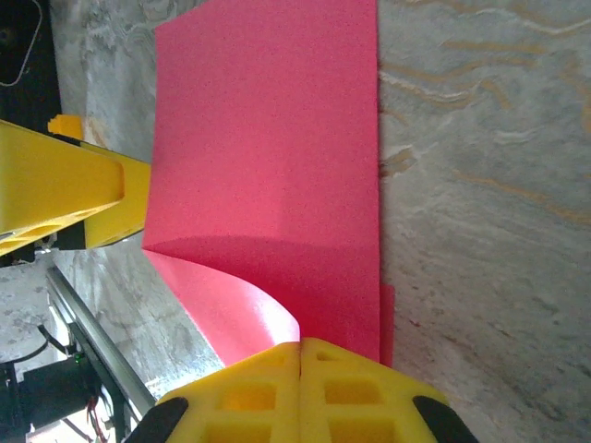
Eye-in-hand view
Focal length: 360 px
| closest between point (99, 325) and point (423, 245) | Point (423, 245) |
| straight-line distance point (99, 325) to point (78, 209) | 351 mm |
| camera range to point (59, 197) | 115 mm |
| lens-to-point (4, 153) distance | 105 mm |
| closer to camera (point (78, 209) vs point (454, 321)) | Point (454, 321) |
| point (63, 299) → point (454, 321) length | 612 mm |
